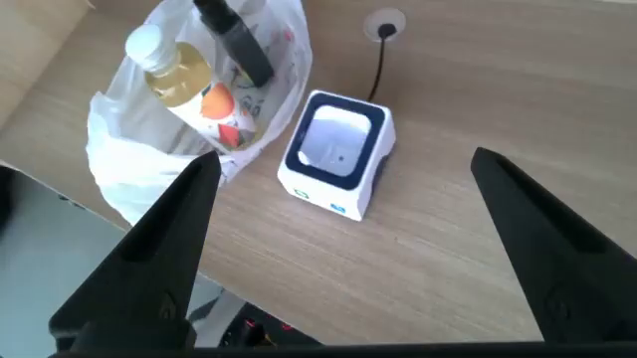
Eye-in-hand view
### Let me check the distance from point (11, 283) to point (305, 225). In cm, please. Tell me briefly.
About 154.9 centimetres apart.

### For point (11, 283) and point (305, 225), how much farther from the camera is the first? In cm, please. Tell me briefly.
Close to 90.6 centimetres.

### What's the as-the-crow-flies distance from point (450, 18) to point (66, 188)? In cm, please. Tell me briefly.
About 59.5 centimetres.

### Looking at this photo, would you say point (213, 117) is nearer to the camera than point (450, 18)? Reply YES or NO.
YES

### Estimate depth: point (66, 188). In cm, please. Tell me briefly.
47.5 centimetres from the camera.

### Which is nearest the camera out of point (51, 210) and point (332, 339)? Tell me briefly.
It looks like point (332, 339) is nearer.

